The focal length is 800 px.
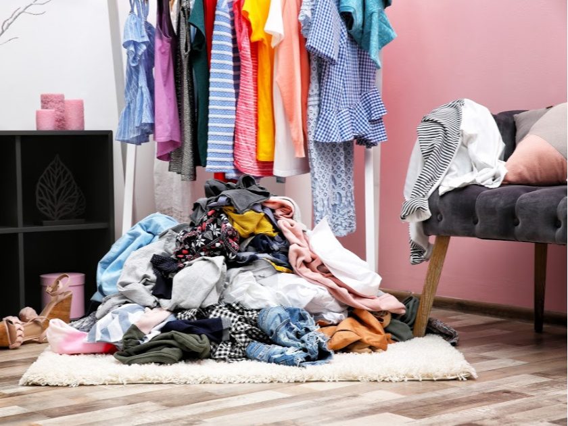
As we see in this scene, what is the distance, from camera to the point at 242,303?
243 cm

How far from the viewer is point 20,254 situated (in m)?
3.03

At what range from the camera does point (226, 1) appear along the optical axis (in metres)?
3.01

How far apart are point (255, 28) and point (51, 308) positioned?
1.26 meters

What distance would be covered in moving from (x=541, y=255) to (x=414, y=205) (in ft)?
1.84

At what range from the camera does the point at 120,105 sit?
12.2 ft

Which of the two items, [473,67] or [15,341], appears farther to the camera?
[473,67]

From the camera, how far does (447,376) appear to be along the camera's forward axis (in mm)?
2076

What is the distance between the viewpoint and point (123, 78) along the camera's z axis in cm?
370

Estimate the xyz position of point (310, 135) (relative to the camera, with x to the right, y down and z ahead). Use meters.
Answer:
(0.10, -0.29, 3.00)

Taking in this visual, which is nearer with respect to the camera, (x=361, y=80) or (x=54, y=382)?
(x=54, y=382)

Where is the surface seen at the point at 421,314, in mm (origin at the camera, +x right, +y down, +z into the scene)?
(449, 330, 2617)

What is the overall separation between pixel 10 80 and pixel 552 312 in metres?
2.40

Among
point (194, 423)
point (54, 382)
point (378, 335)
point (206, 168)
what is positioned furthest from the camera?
point (206, 168)

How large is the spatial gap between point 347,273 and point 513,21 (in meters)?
1.30

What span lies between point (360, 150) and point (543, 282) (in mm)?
1277

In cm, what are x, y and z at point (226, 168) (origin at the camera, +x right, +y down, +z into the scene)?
(-21, -17, 300)

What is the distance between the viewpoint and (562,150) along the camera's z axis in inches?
98.5

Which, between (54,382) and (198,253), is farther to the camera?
(198,253)

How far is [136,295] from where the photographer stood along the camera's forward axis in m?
2.46

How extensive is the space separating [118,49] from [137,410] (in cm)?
228

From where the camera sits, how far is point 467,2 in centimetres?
329

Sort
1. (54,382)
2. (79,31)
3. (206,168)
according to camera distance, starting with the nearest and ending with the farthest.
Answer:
1. (54,382)
2. (206,168)
3. (79,31)
